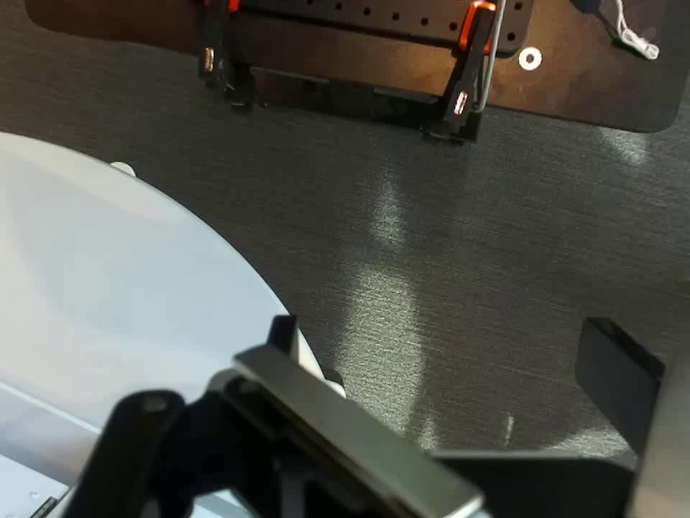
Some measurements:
How much distance separates the camera from the dim floor seen at (382, 316), in feet? Round it. approx. 5 ft
Estimate the distance from the camera to pixel (83, 119). Give it in feet. Round it. approx. 4 ft
Would pixel (456, 268) be farther from the viewpoint than the table seen at (94, 244)? yes
